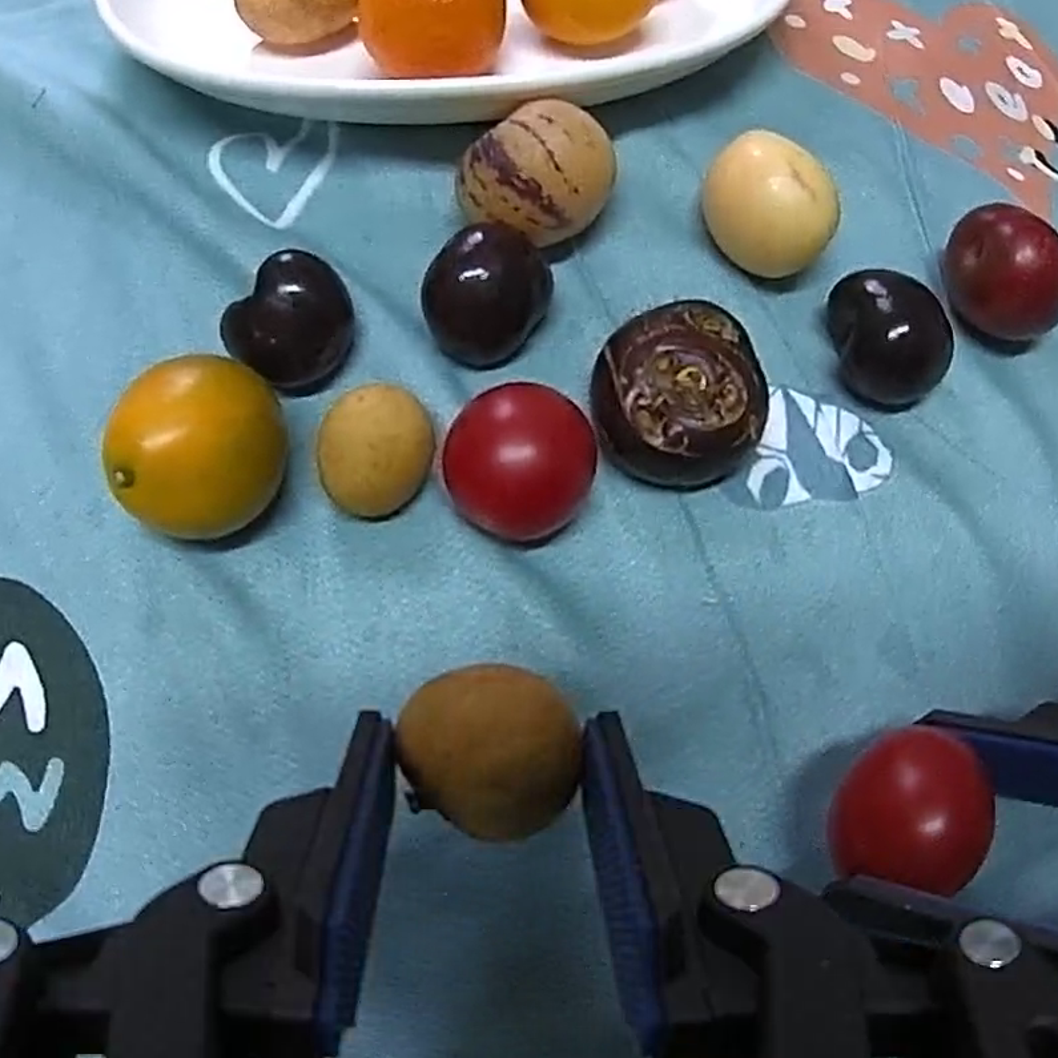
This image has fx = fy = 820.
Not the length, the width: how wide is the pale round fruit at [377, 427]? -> 2.7 cm
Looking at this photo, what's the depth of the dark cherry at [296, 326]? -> 17.6 cm
